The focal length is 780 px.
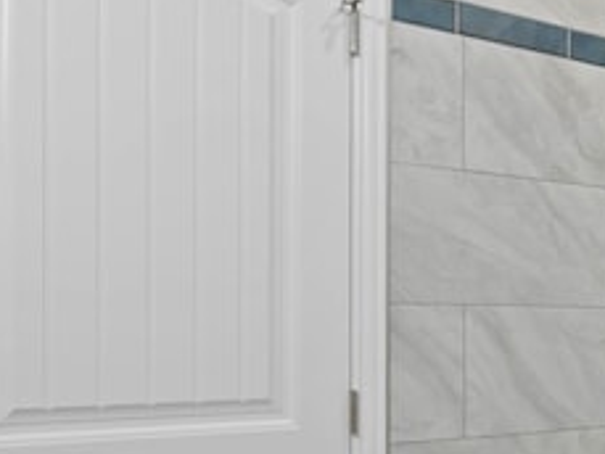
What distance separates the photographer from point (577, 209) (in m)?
1.91

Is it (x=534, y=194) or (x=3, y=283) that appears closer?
(x=3, y=283)

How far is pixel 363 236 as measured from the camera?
5.76ft

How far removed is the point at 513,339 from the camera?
181cm

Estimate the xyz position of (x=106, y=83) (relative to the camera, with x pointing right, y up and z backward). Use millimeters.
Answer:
(-338, 256, -1676)

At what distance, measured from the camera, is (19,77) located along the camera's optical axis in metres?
1.64

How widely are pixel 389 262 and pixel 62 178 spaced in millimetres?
641

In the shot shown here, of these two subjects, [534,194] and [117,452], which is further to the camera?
[534,194]

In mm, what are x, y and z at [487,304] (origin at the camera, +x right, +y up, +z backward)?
(432, -179, -1802)

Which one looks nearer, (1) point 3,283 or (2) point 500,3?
(1) point 3,283

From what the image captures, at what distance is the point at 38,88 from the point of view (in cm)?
165

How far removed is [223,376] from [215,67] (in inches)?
24.4

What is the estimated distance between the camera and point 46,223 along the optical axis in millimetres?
1620

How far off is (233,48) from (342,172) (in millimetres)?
319

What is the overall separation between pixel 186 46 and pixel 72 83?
0.73 feet

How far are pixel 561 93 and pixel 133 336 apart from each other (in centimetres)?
115

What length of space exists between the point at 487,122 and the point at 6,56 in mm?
958

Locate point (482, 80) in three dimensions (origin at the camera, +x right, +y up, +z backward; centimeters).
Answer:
(43, 35, -188)

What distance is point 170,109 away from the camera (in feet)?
5.57

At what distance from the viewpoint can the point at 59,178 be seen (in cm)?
163

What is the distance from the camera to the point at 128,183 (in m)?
1.66
